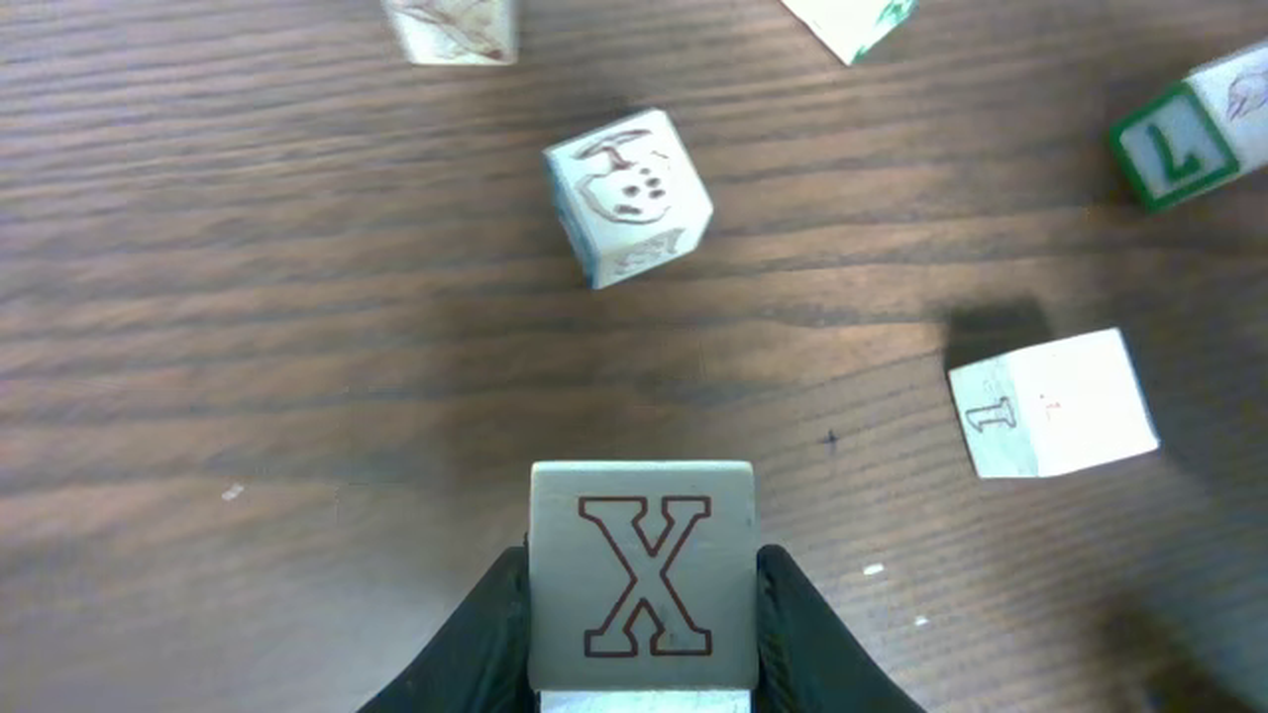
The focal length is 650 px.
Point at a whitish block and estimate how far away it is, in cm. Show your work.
Location: (640, 525)
Edge pixels: (529, 576), (753, 576)
Size in pixels = 753 - 529 = 224 px
Physical size ≈ 2.9 cm
Distance from the camera = focal length * physical size / size in pixels = 650 * 2.9 / 224 = 8.4 cm
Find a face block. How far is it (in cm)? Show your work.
Location: (450, 30)
Edge pixels: (397, 32), (514, 32)
Size in pixels = 514 - 397 = 117 px
Physical size ≈ 3.2 cm
Distance from the camera = focal length * physical size / size in pixels = 650 * 3.2 / 117 = 17.8 cm
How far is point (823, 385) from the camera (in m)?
0.179
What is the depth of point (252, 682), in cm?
15.4
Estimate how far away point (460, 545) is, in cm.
16.4
